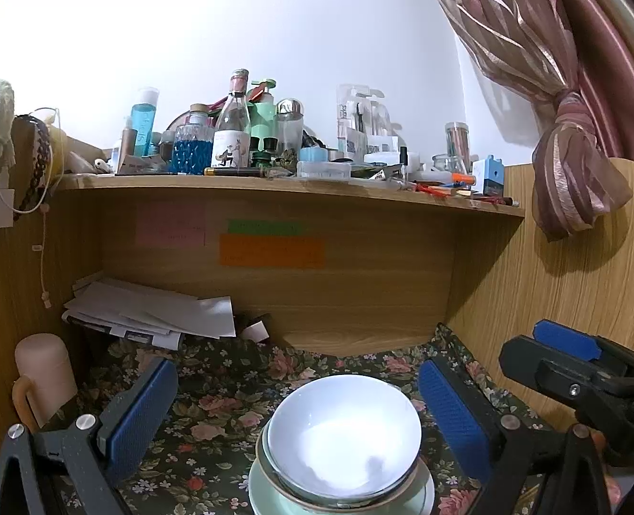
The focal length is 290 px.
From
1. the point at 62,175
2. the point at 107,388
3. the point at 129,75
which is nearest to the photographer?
the point at 62,175

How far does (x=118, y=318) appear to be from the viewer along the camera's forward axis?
360 millimetres

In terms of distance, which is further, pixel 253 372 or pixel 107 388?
pixel 253 372

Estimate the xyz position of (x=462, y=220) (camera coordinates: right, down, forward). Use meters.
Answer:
(0.340, -0.090, 0.617)

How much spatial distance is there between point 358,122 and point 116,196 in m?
0.505

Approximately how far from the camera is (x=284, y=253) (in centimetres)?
57.5

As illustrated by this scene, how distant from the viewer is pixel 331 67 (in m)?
0.554

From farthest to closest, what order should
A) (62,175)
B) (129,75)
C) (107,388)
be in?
(129,75) > (107,388) > (62,175)

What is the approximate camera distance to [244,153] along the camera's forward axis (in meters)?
0.363

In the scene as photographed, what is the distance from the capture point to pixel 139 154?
1.275ft

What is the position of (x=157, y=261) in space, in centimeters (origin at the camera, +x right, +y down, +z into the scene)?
(-31.7, 0.4, 52.0)

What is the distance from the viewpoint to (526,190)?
16.42 inches

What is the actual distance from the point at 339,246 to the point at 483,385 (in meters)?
0.404

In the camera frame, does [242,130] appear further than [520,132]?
No

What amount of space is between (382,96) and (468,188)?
0.269 metres

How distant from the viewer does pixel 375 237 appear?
608mm

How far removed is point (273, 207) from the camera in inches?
21.97

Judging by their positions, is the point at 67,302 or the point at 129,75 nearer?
the point at 67,302

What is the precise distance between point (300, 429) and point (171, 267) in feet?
1.348

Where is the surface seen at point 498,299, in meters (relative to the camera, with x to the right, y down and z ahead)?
(0.357, 0.076, 0.488)

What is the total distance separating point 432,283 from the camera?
654mm

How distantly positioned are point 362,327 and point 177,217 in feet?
1.492

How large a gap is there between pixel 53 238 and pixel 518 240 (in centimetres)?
78.2
